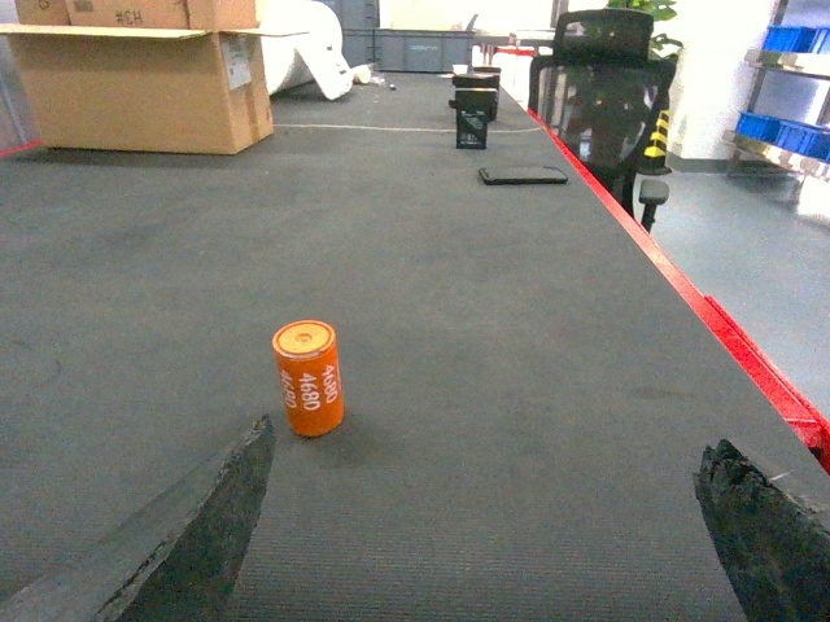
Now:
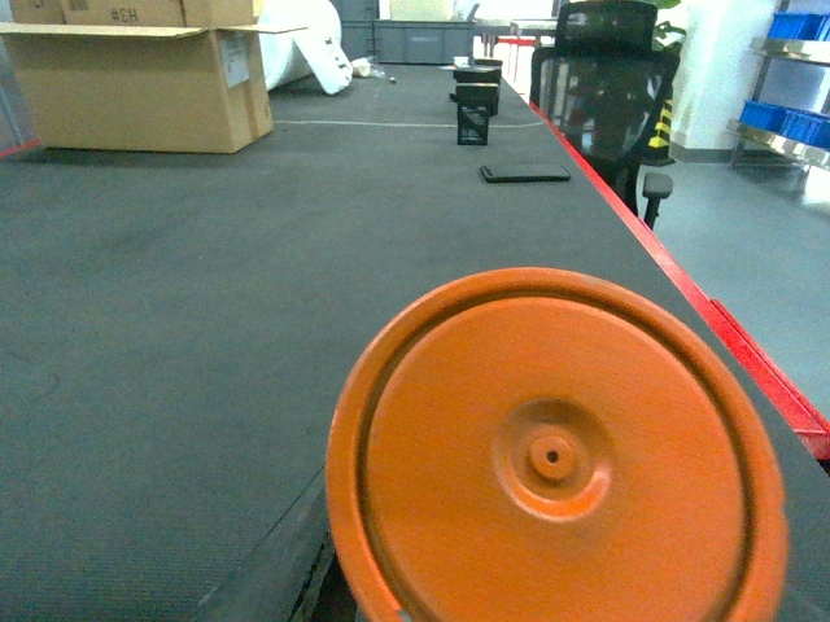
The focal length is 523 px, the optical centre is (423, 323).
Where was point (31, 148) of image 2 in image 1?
[34, 147]
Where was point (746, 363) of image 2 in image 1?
[738, 357]
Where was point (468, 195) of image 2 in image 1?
[467, 196]
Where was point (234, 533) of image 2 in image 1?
hidden
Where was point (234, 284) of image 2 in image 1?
[234, 278]
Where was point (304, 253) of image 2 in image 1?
[304, 249]
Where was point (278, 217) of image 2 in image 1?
[278, 215]
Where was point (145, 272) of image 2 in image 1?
[147, 266]
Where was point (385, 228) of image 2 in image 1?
[384, 227]
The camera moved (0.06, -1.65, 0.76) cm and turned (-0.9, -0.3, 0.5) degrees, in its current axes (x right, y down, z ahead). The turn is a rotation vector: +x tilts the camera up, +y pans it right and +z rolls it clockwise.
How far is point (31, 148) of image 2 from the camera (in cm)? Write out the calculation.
Same point in image 1: (34, 147)
Lens distortion: small
Without the rotation = (34, 147) rotated by (0.9, 0.3, -0.5) degrees = (35, 142)
Shift in y = 142 − 148 = -6 px, too small to triangulate
Estimated depth ≈ 118.3 cm
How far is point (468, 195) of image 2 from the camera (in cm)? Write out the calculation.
Same point in image 1: (467, 196)
Lens distortion: small
Without the rotation = (467, 196) rotated by (0.9, 0.3, -0.5) degrees = (469, 187)
Shift in y = 187 − 195 = -8 px, too small to triangulate
Estimated depth ≈ 94.1 cm
